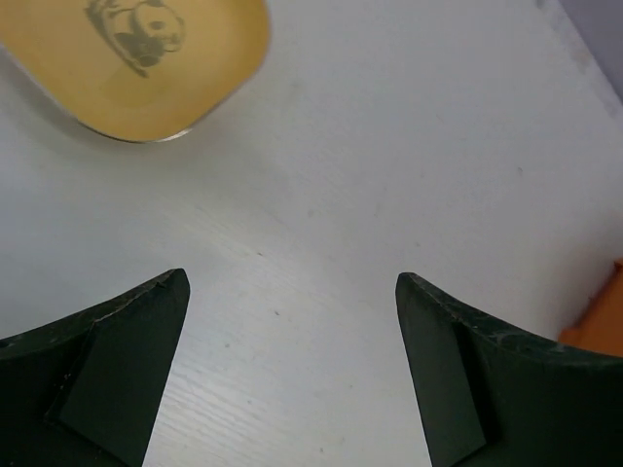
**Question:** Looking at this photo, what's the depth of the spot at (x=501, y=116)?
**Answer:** 39.7 centimetres

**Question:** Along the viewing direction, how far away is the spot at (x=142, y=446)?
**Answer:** 11.2 centimetres

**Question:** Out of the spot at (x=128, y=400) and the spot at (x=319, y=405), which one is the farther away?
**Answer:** the spot at (x=319, y=405)

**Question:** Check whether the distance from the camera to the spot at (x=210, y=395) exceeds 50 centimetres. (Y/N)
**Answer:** N

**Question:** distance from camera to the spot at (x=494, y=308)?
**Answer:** 39.6 centimetres

